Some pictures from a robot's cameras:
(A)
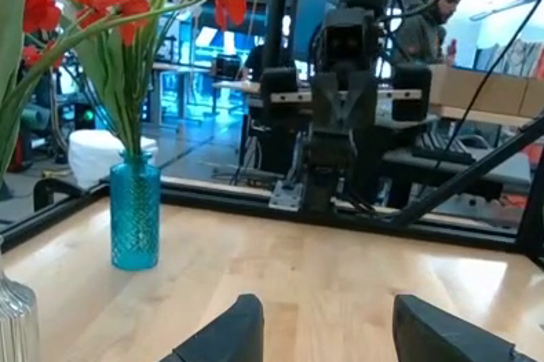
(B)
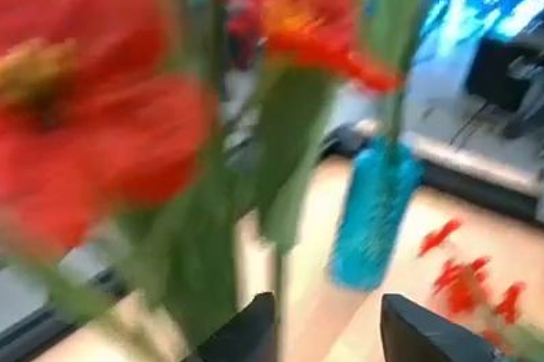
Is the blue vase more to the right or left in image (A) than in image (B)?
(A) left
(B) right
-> (A) left
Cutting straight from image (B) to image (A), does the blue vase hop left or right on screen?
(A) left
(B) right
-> (A) left
